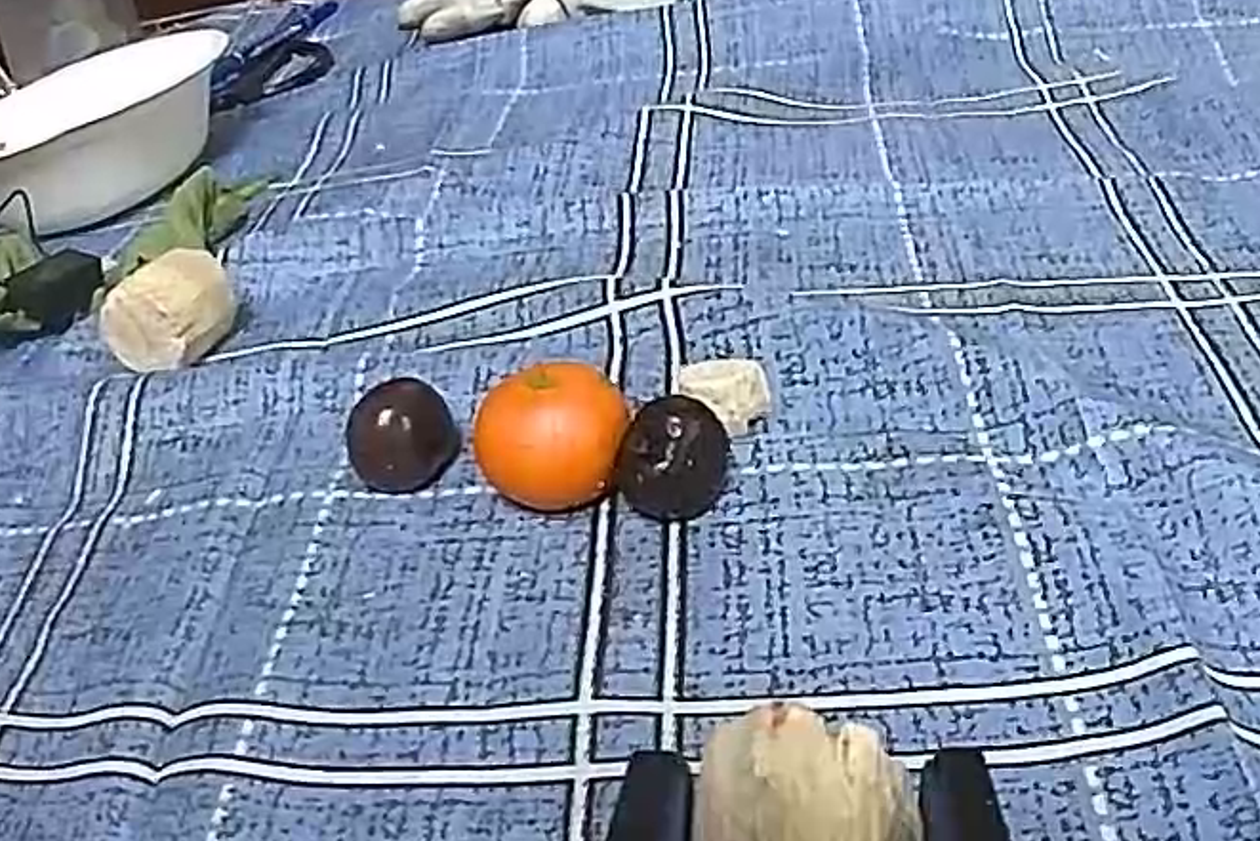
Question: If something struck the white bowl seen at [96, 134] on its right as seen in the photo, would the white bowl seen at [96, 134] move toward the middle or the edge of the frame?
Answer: the edge

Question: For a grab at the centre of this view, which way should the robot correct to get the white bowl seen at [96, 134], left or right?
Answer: left

